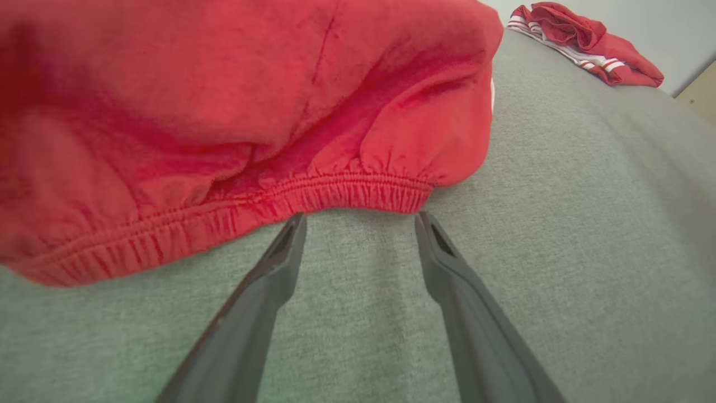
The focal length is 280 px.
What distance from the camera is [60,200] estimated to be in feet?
0.28

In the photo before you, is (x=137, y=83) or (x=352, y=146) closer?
(x=137, y=83)

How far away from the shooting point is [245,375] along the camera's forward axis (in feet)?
0.20

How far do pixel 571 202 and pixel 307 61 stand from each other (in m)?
0.17

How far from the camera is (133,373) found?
0.08 metres

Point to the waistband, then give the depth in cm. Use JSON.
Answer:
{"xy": [347, 193], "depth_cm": 11.8}

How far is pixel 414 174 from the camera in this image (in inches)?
4.79

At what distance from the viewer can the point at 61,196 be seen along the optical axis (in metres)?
0.08

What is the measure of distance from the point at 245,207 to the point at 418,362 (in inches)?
3.47

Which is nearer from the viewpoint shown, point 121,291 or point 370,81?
point 121,291

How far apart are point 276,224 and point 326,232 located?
21 millimetres

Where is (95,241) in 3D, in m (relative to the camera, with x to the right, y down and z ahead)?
(-0.085, 0.016, 0.085)

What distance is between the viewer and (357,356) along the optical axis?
94 mm

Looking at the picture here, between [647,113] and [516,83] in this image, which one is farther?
[647,113]

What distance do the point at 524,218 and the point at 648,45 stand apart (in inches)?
39.61

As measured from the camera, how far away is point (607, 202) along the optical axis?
17.0 cm

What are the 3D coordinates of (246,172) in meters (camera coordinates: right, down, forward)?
(-0.045, -0.009, 0.112)

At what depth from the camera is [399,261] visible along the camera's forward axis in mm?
115
